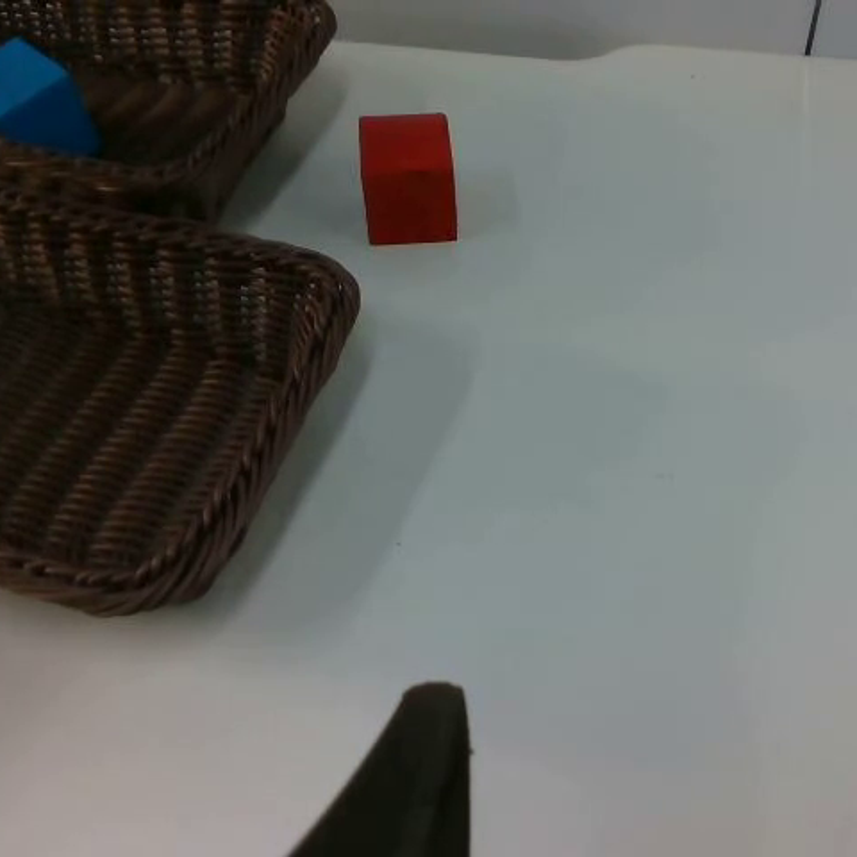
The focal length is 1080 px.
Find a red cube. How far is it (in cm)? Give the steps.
Position in the image: (409, 177)
Edge pixels: (405, 115), (411, 244)
Apparent size = sqrt((411 - 405)^2 + (244 - 115)^2) = 129 px
True size ≈ 6.7 cm
Distance from the camera = focal length * true size / apparent size = 1080 * 6.7 / 129 = 56.1 cm
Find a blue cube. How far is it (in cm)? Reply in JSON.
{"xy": [20, 97], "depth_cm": 56.8}
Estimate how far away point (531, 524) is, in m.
0.47
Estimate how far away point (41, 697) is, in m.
0.42
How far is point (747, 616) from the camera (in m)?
0.44
